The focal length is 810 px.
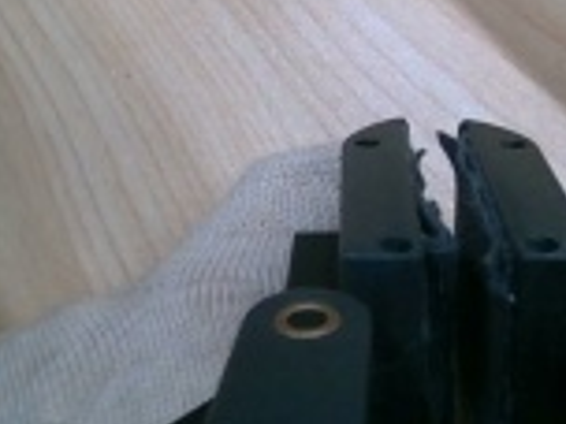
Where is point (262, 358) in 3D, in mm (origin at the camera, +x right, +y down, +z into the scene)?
(-1, 10, 58)

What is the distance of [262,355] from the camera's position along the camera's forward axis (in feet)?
0.191

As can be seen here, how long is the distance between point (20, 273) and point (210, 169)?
1.30 inches

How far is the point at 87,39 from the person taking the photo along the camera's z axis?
0.150m

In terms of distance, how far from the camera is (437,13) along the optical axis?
149 millimetres

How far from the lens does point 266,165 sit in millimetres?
132

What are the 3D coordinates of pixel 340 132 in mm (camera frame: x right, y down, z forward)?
(10, -14, 138)

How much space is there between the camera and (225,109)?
141mm

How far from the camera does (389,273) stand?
0.219 ft

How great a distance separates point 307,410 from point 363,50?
103 mm

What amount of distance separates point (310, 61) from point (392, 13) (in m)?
0.019

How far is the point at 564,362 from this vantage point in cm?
6.8

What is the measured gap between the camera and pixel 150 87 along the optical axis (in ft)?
0.473

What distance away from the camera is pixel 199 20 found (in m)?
0.150

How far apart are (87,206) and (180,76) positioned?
0.029 m

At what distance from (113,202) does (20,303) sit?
20mm

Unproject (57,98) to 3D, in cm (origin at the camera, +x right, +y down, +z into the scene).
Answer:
(-3.9, -2.0, 14.4)
